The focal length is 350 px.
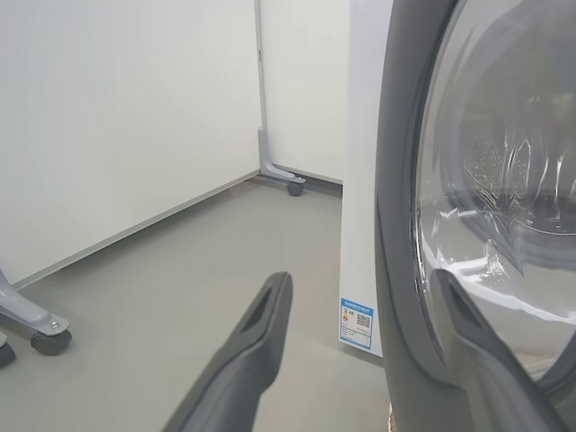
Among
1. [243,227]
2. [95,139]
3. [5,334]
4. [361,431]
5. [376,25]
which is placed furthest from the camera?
[243,227]

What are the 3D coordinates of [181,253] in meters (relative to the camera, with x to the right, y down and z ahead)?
(-0.279, 0.102, 1.006)

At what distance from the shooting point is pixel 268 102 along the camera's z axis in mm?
1321

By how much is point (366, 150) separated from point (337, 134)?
29.94 inches

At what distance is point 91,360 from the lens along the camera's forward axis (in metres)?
0.69

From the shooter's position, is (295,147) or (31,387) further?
(295,147)

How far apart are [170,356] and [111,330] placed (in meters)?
0.15

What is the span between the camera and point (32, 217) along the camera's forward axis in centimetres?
83.6

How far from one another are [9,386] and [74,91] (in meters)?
0.59

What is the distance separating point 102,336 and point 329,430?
0.48 metres

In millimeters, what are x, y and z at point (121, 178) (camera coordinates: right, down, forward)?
(-412, -90, 985)

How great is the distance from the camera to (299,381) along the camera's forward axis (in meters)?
0.62

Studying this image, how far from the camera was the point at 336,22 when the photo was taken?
107.2 cm

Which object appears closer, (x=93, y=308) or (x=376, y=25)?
(x=376, y=25)

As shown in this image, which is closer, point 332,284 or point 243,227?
point 332,284

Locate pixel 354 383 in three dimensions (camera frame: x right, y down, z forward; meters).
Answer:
(0.117, 0.303, 0.609)

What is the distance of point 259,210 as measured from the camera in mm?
1254

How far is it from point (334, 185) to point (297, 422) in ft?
3.00

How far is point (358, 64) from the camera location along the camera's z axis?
443 mm

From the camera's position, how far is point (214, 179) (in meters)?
1.25

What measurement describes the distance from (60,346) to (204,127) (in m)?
0.71

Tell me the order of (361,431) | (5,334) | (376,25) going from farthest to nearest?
(5,334) → (361,431) → (376,25)

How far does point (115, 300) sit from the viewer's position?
83.8 cm
